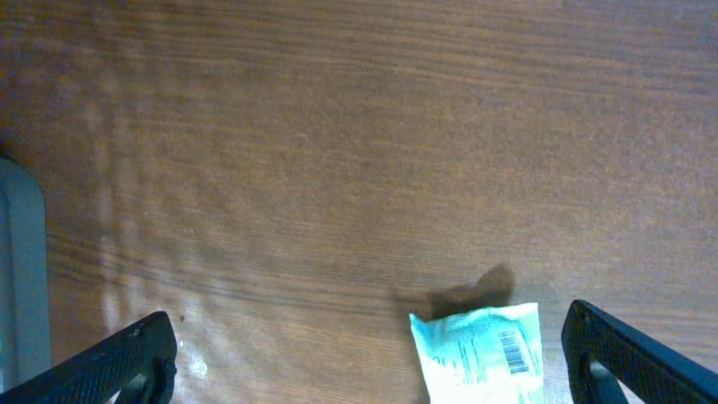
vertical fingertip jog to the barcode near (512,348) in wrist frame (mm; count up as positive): -99
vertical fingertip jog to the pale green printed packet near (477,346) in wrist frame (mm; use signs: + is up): -99
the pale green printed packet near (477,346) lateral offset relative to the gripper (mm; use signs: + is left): -70
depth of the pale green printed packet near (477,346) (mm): 215
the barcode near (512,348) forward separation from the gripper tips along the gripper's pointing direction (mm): 83
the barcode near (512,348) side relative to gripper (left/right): right
